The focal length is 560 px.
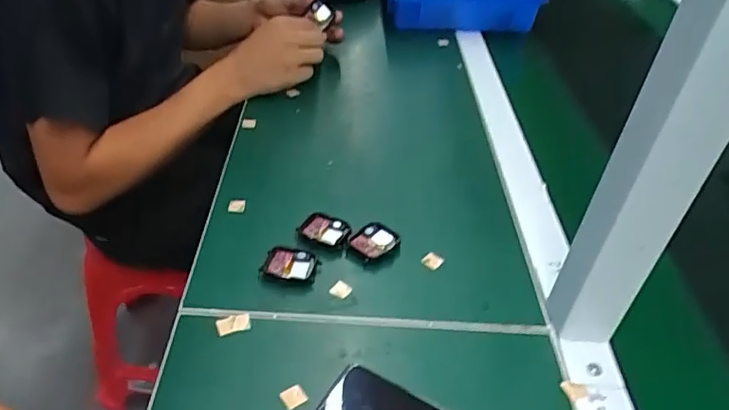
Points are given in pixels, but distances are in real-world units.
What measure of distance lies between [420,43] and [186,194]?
0.405 metres

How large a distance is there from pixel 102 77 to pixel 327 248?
34.2 cm

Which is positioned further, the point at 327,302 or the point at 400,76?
the point at 400,76

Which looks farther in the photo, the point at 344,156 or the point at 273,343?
the point at 344,156

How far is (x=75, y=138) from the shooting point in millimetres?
622

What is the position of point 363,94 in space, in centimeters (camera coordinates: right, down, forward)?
(-0.4, -14.1, 72.6)

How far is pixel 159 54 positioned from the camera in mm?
736

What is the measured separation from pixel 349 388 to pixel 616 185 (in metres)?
0.219

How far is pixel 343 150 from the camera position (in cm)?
64.3

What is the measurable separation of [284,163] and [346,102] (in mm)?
132

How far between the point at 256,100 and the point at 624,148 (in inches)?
18.57

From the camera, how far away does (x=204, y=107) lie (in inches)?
27.52

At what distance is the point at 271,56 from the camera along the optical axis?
2.317ft

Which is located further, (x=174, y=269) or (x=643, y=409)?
(x=174, y=269)

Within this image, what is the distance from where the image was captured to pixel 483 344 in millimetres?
454

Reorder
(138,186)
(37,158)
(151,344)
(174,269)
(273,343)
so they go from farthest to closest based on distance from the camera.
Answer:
(151,344) > (174,269) > (138,186) > (37,158) > (273,343)

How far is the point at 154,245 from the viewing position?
0.811 meters

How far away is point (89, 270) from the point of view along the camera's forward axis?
2.940ft

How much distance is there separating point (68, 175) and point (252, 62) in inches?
10.16

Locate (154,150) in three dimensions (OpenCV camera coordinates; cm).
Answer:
(-25.8, -6.7, 67.3)

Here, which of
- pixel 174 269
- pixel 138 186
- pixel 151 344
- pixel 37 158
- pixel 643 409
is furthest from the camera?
pixel 151 344

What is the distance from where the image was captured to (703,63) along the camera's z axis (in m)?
0.305

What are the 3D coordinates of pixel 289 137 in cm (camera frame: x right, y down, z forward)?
(-9.0, -8.1, 66.9)
